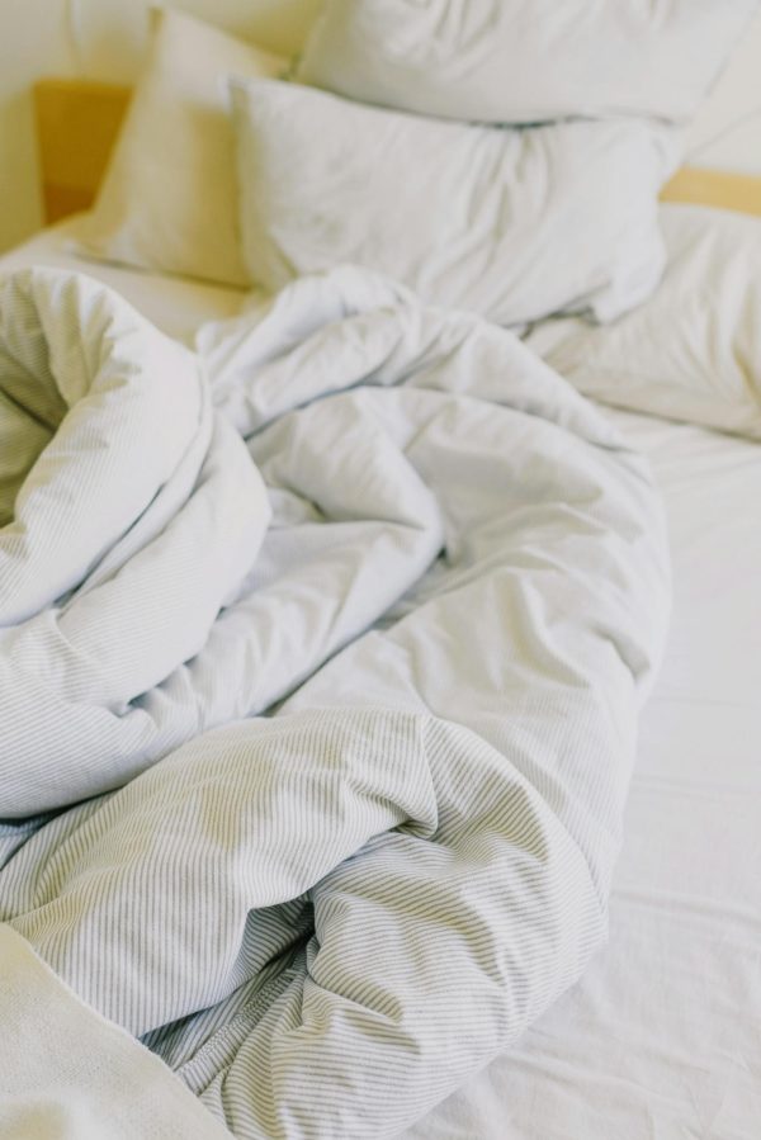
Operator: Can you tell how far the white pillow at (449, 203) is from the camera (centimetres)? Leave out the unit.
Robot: 270.6
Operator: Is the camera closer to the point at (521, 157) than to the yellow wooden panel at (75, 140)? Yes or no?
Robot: yes
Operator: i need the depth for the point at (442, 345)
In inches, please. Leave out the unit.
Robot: 95.5
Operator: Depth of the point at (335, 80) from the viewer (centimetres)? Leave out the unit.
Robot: 282.3
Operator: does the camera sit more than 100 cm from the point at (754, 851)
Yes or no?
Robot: yes
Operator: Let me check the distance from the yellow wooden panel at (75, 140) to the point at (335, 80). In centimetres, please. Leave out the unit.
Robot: 75.6
